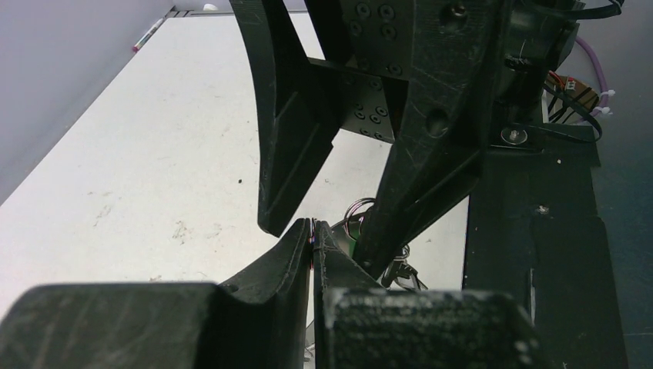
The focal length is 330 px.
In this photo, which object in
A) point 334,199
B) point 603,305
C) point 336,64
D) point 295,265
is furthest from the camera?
point 334,199

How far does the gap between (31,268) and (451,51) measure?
58.7 cm

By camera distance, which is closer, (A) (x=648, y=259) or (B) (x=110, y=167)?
(A) (x=648, y=259)

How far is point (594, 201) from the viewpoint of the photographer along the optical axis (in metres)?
0.359

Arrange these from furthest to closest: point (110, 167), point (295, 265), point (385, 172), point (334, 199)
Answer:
1. point (110, 167)
2. point (334, 199)
3. point (385, 172)
4. point (295, 265)

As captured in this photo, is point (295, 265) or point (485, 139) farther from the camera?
point (485, 139)

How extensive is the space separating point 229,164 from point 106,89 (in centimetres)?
39.5

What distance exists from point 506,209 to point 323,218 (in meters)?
0.210

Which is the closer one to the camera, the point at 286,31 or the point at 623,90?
the point at 286,31

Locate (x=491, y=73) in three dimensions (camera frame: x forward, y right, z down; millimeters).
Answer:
(110, 55, -38)

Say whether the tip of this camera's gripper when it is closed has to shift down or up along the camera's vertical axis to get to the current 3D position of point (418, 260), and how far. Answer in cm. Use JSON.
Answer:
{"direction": "down", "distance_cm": 6.2}

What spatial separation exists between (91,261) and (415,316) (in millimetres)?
528

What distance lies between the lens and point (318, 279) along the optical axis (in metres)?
0.083

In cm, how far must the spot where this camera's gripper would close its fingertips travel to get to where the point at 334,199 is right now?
27.5

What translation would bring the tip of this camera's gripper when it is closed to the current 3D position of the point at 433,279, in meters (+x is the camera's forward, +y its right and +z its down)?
(0.199, 0.119, 0.078)

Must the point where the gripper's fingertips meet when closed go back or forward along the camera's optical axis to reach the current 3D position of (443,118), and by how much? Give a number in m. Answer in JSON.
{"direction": "back", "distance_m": 0.036}

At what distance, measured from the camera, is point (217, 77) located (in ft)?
2.043

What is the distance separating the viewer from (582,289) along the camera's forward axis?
31.4 centimetres

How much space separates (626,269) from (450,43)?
357 mm

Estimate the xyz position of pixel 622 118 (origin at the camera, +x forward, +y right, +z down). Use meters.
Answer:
(0.412, 0.373, -0.089)

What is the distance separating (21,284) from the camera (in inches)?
17.38

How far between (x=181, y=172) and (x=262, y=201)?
38.2 centimetres

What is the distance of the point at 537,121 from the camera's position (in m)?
0.426

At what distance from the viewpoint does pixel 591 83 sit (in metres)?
0.454

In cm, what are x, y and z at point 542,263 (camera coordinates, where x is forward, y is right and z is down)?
(33.4, 22.1, 7.6)

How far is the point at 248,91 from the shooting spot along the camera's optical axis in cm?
58.0

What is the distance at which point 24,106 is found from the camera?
585mm
